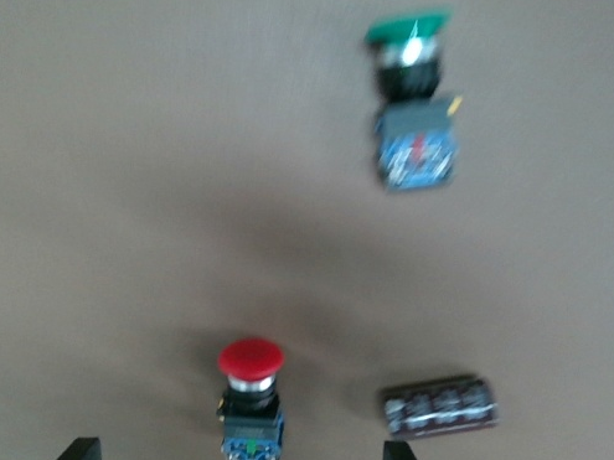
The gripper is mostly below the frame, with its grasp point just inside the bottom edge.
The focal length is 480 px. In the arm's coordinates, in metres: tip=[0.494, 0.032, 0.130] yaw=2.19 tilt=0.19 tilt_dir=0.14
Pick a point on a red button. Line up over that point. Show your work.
Red button: at (252, 404)
Going straight down, the gripper lands at: (278, 313)
Error right in the picture ~ -0.012 m
Error up in the picture ~ -0.047 m
Picture right, in the arm's axes = (cos(yaw), sin(yaw)) = (cos(2.19), sin(2.19)) = (-0.580, 0.814)
Picture up, in the arm's axes = (-sin(yaw), cos(yaw)) = (-0.814, -0.580)
Move = error right * picture right + error up * picture up = -0.012 * (-0.580, 0.814) + (-0.047) * (-0.814, -0.580) = (0.045, 0.017) m
Target = tip + move = (0.494, 0.032) + (0.045, 0.017) = (0.539, 0.049) m
Length of the move = sqrt(0.045**2 + 0.017**2) = 0.048 m
Already lined up (within 0.02 m)? 0.048 >= 0.02, so no
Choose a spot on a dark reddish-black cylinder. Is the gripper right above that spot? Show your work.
Dark reddish-black cylinder: at (439, 404)
Going straight down, the gripper lands at: (278, 313)
Error right in the picture ~ 0.096 m
Error up in the picture ~ -0.048 m
Picture right, in the arm's axes = (cos(yaw), sin(yaw)) = (cos(2.19), sin(2.19)) = (-0.580, 0.814)
Picture up, in the arm's axes = (-sin(yaw), cos(yaw)) = (-0.814, -0.580)
Move = error right * picture right + error up * picture up = 0.096 * (-0.580, 0.814) + (-0.048) * (-0.814, -0.580) = (-0.017, 0.106) m
Target = tip + move = (0.494, 0.032) + (-0.017, 0.106) = (0.477, 0.138) m
Length of the move = sqrt((-0.017)**2 + 0.106**2) = 0.107 m
Lined up (within 0.02 m)? 0.107 >= 0.02, so no
